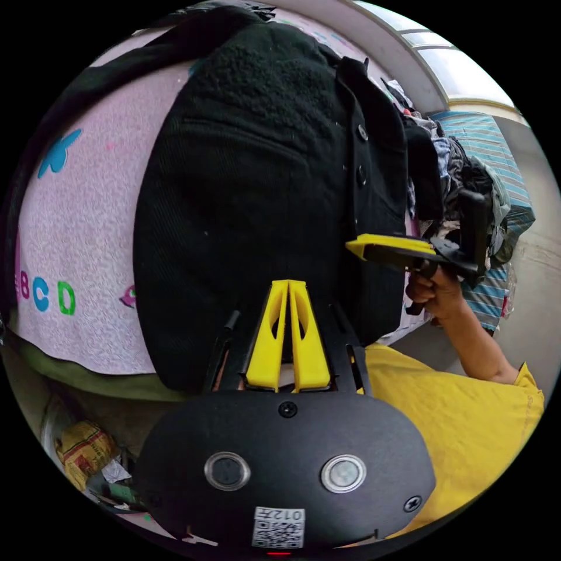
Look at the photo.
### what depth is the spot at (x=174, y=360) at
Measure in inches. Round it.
~5 in

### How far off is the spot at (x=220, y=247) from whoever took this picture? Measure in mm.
~146 mm

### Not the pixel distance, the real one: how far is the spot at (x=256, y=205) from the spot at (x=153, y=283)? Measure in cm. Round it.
~12 cm

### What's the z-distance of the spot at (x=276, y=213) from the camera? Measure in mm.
~167 mm

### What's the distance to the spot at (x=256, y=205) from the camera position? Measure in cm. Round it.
~15 cm

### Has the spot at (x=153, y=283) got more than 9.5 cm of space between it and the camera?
Yes

